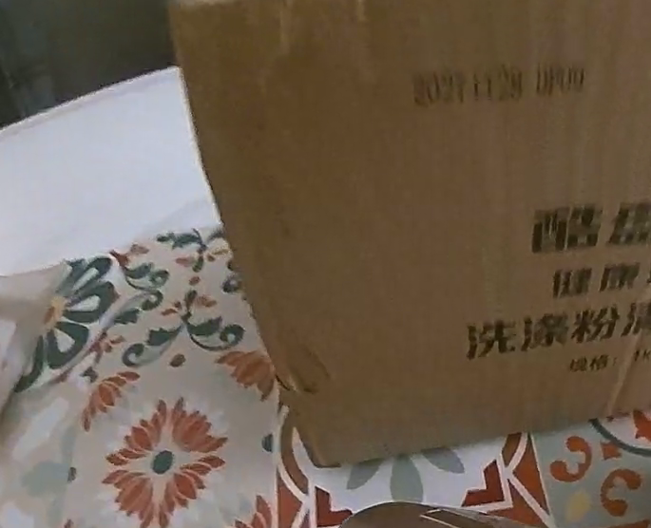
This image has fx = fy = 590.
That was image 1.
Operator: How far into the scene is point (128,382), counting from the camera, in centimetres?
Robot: roughly 24.6 cm
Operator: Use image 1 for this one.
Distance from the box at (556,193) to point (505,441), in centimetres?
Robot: roughly 10.4 cm
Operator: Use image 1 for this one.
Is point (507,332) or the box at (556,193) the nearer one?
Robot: the box at (556,193)
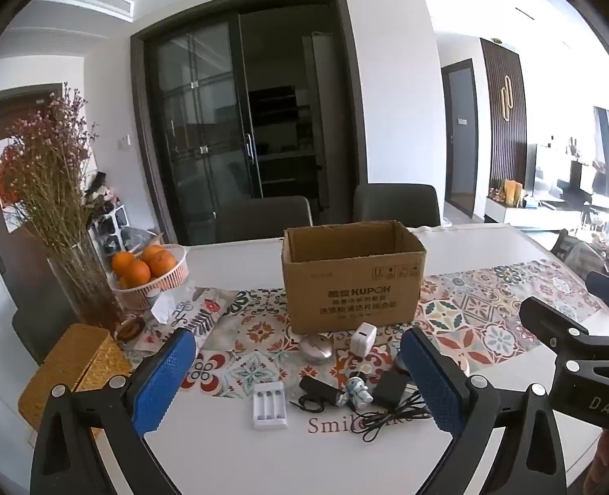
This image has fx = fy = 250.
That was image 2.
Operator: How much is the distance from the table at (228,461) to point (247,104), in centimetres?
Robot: roughly 175.0 cm
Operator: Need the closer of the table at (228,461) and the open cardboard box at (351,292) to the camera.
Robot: the table
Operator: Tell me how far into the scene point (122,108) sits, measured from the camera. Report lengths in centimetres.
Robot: roughly 127.6 cm
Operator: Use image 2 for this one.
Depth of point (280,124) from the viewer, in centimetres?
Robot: roughly 241.3 cm
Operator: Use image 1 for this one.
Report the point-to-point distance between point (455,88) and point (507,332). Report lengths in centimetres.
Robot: roughly 7.1 cm
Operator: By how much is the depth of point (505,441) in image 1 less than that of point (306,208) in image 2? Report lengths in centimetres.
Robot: 68.3 cm
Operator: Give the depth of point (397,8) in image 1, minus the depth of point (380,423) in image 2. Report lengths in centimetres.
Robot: -15.1 cm
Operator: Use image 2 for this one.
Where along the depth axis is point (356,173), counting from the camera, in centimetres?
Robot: roughly 158.2 cm
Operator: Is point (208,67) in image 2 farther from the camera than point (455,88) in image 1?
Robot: yes
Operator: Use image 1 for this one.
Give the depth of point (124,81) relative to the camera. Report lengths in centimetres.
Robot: roughly 56.9 cm
